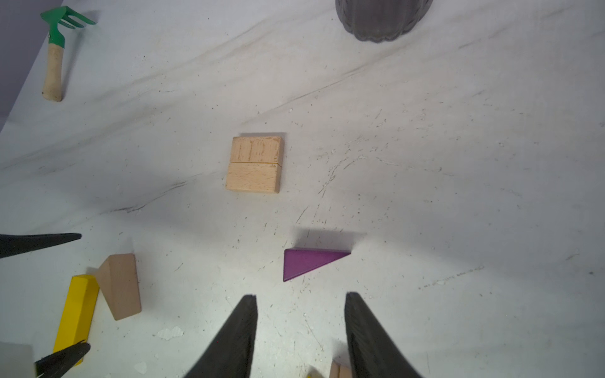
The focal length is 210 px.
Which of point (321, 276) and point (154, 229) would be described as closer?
point (321, 276)

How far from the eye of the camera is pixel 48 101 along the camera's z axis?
394mm

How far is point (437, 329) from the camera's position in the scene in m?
0.179

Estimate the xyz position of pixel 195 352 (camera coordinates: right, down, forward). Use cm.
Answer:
(-11.0, 16.5, 22.5)

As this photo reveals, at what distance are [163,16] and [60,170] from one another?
292mm

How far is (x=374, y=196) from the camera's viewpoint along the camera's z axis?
214mm

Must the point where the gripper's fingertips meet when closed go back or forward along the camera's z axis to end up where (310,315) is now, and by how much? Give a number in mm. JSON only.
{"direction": "forward", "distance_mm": 110}

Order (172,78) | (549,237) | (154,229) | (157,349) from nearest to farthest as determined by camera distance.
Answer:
(549,237)
(157,349)
(154,229)
(172,78)

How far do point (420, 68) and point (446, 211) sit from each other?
0.479 feet

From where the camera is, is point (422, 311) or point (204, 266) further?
point (204, 266)

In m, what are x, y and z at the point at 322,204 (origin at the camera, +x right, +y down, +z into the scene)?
(0.025, 0.019, 0.226)

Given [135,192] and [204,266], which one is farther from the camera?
[135,192]

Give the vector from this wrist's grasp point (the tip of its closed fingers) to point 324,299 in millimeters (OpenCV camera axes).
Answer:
(24, 52, 110)

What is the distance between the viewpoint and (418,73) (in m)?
0.230

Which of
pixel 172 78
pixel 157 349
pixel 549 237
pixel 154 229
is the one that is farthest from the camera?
pixel 172 78

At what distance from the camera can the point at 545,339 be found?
0.530 ft

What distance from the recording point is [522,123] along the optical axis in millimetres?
196

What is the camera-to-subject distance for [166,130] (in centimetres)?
30.3

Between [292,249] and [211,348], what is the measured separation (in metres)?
0.129

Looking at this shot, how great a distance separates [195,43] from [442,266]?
417 millimetres

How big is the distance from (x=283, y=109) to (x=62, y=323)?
0.365 m

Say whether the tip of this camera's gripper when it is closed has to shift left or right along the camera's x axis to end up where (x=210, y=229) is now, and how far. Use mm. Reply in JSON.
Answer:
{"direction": "left", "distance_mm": 106}

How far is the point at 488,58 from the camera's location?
21.6 centimetres

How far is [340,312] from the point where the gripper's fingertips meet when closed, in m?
0.126

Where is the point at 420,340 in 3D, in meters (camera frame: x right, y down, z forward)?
(0.103, 0.123, 0.180)

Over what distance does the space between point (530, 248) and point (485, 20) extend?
218 millimetres

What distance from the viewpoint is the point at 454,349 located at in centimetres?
17.3
